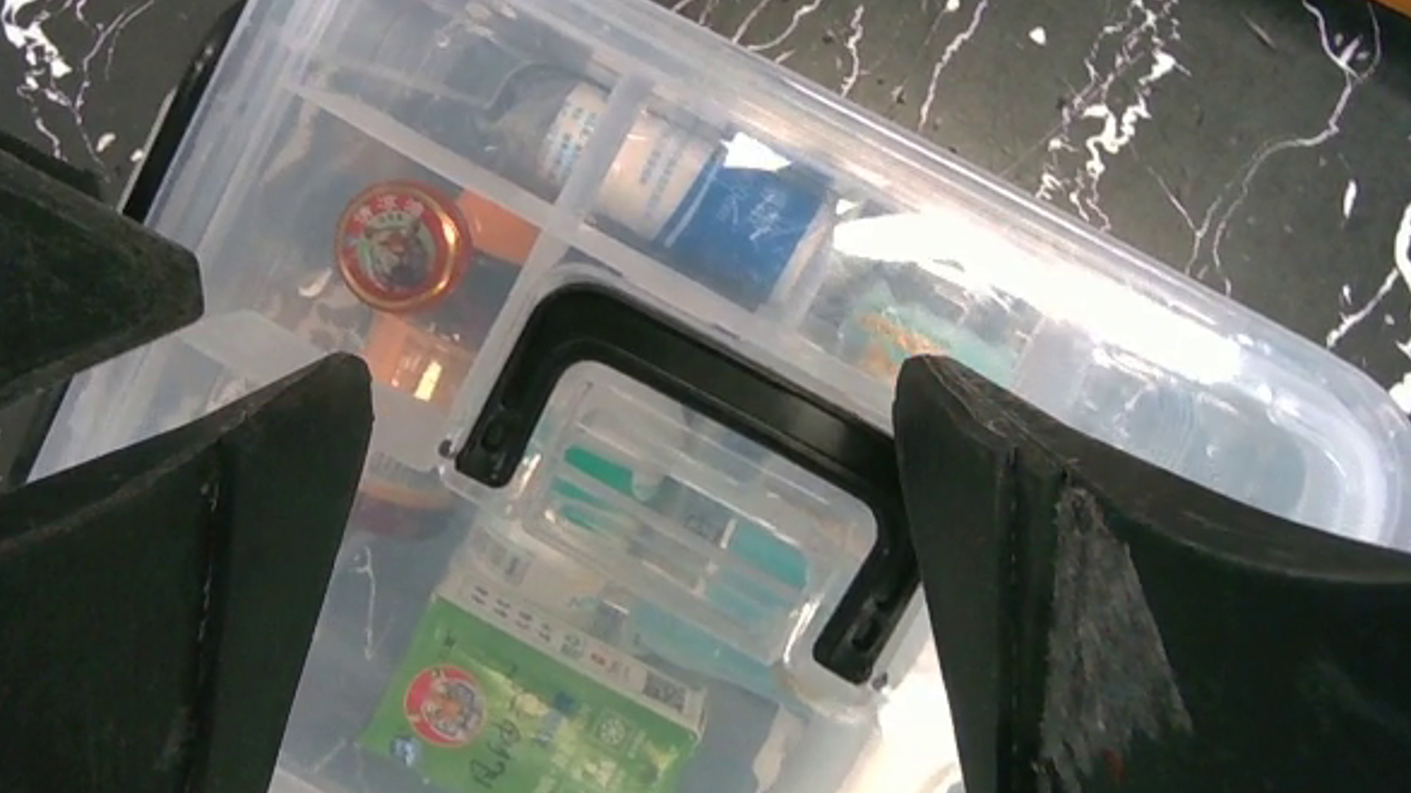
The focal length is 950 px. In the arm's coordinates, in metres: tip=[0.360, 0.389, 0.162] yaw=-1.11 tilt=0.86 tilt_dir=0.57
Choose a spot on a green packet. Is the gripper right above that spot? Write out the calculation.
Green packet: pixel (518, 712)
Spot straight below the gripper: (637, 366)
Gap right in the image ≈ -0.023 m
Gap up in the image ≈ -0.064 m
Image right, in the arm's axes = (cos(yaw), sin(yaw)) = (cos(-1.11), sin(-1.11)) = (0.445, -0.896)
Image up, in the arm's axes = (-sin(yaw), cos(yaw)) = (0.896, 0.445)
Move = gap right · image right + gap up · image up = -0.023 · (0.445, -0.896) + (-0.064) · (0.896, 0.445) = (-0.068, -0.008) m
New position = tip + move = (0.360, 0.389) + (-0.068, -0.008) = (0.292, 0.381) m
Length of the move = √((-0.068)² + (-0.008)²) = 0.068 m
Lined up (within 0.02 m)? 0.068 ≥ 0.02, so no
